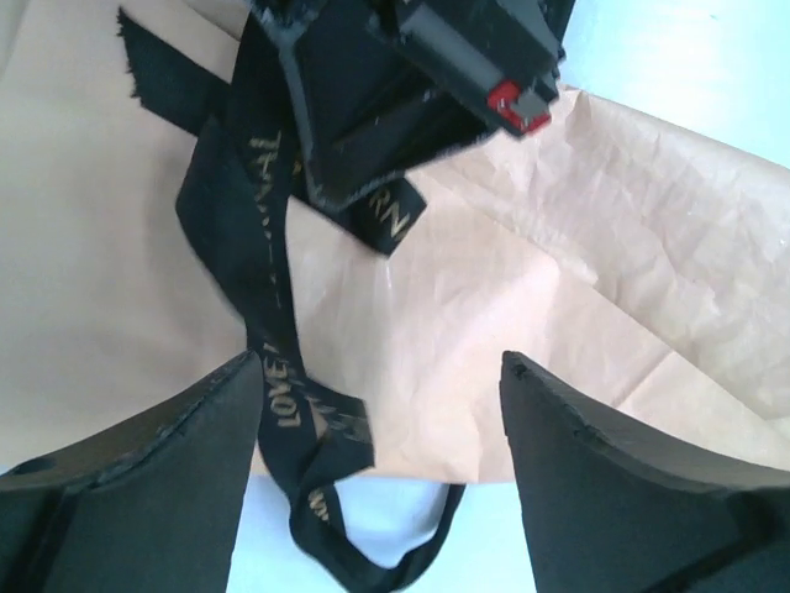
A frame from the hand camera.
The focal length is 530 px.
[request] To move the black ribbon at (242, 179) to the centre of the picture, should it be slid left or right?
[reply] Right.
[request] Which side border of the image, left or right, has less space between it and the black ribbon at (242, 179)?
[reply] Left.
